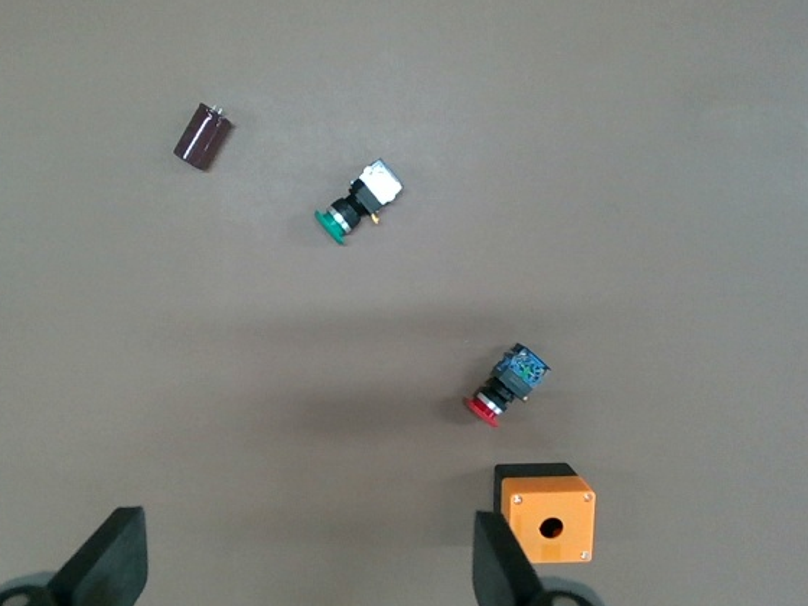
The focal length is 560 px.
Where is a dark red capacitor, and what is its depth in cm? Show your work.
Pixel: (201, 140)
Endpoints: (189, 162), (220, 108)
Size in pixels = sqrt((220 - 189)**2 + (162 - 108)**2) = 62 px
True size ~ 5.4 cm
Distance = focal length * true size / size in pixels = 560 * 5.4 / 62 = 48.8 cm
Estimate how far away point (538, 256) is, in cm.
52.9
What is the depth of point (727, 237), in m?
0.523
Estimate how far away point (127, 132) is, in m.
0.514
